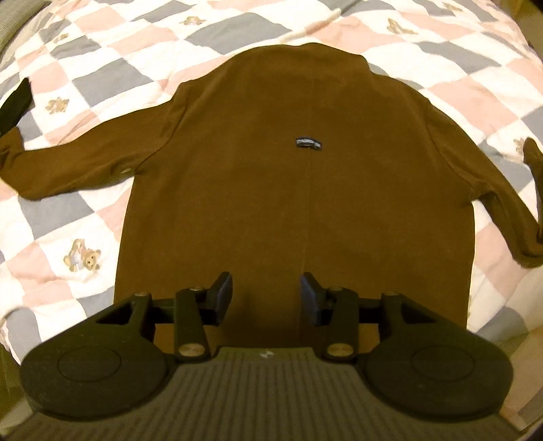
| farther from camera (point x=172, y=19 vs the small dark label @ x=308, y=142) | point x=172, y=19 |
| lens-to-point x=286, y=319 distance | 23 centimetres |
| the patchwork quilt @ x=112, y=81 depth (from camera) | 37 centimetres |
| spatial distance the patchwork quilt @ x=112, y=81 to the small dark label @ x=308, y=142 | 40 centimetres |
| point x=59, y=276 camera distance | 27 centimetres |
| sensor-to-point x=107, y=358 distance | 5 centimetres |
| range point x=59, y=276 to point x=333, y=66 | 50 centimetres |
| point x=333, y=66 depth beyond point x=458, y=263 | 9 centimetres |
